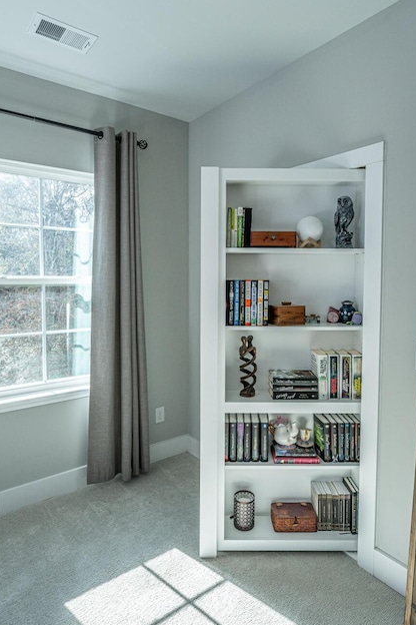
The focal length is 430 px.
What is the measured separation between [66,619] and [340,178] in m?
2.25

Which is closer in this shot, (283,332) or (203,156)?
(283,332)

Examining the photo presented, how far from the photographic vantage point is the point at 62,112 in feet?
8.76

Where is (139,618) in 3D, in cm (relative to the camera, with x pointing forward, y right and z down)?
(182, -28, 124)

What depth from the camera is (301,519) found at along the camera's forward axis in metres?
2.26

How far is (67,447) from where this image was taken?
113 inches

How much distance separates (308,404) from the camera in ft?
7.11

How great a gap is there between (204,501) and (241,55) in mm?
2342

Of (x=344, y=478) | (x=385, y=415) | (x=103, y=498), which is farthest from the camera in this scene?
(x=103, y=498)

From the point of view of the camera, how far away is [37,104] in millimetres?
2574

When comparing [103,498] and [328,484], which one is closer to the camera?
[328,484]

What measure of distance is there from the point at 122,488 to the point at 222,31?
2.74 meters

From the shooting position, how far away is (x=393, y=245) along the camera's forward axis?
1910 mm

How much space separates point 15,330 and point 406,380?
2.19m

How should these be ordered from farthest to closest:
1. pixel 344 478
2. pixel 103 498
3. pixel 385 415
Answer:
pixel 103 498 > pixel 344 478 > pixel 385 415

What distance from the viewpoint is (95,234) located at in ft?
9.15

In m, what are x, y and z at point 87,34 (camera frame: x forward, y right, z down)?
(2.11, -0.60, -1.38)

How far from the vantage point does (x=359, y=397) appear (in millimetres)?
2164

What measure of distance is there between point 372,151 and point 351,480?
167 cm

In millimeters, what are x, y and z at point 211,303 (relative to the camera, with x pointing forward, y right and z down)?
(2127, 20, -45)

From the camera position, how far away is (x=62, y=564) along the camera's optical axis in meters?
2.16

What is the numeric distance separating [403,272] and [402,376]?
18.1 inches
